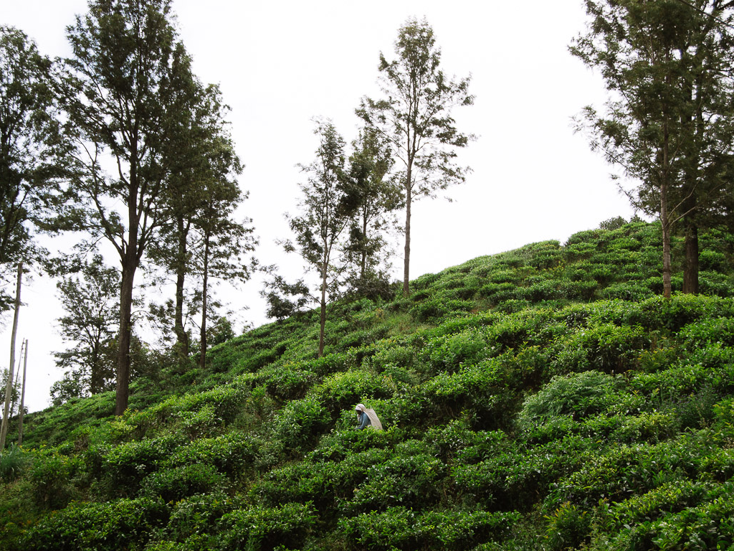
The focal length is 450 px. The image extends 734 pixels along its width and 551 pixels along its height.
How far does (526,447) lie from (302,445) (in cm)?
604

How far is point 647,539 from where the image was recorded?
6.03 m

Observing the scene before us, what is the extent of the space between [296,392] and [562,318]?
942cm

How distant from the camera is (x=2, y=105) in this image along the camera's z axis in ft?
69.2

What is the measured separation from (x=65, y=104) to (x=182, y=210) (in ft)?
20.4

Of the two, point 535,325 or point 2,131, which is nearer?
point 535,325

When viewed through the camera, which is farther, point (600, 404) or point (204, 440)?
point (204, 440)

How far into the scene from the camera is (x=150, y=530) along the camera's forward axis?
9.66 metres

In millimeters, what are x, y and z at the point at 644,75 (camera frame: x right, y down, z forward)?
(8608, -6189, 14251)

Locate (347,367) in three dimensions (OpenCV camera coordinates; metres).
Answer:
(-0.76, 3.52, 17.35)

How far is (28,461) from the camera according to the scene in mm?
13756

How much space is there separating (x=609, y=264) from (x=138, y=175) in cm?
2199

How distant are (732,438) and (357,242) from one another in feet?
54.3

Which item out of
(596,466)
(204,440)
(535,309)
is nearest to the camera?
(596,466)

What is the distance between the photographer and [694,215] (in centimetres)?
1707

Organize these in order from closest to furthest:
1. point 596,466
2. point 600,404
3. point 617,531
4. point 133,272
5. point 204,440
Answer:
1. point 617,531
2. point 596,466
3. point 600,404
4. point 204,440
5. point 133,272

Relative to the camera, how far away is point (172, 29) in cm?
1940

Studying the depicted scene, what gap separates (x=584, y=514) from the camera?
6936 millimetres

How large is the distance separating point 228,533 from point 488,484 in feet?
16.8

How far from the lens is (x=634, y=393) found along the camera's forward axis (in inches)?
375

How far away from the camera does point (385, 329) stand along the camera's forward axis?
20953 mm

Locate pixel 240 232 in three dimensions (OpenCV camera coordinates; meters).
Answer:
(-7.90, -2.66, 28.25)

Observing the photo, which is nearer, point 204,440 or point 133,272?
point 204,440
